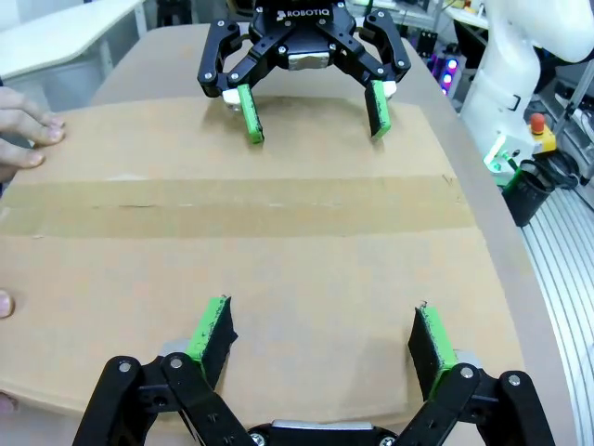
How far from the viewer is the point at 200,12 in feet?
7.028

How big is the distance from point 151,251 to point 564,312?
1.933 feet

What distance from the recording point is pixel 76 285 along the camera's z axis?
15.1 centimetres

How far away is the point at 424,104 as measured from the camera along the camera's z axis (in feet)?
1.550

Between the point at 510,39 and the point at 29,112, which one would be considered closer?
the point at 29,112

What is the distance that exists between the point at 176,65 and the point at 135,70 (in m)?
0.080

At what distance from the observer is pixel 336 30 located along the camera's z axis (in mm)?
220

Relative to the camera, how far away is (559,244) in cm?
50.4

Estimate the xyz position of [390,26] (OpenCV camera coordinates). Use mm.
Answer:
(74, -159, 226)

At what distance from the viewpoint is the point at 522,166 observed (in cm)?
50.2

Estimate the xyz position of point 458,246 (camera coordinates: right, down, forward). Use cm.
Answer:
(9.3, 1.1, 17.8)

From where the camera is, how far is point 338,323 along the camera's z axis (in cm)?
14.9

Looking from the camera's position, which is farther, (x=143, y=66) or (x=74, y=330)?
(x=143, y=66)

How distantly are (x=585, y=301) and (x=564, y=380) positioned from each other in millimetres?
321

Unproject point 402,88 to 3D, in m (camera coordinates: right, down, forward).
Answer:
(0.170, -0.225, 0.496)

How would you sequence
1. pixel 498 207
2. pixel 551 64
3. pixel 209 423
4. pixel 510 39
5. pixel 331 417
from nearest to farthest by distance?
pixel 209 423
pixel 331 417
pixel 498 207
pixel 510 39
pixel 551 64

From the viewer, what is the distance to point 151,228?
177 mm

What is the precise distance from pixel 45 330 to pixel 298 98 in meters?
0.250

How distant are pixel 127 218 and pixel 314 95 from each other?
1.171ft

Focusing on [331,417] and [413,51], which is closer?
[331,417]

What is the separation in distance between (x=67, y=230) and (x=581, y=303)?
0.699 meters

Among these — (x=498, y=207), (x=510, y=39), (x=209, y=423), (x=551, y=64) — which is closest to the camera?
(x=209, y=423)

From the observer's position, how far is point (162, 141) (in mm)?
224
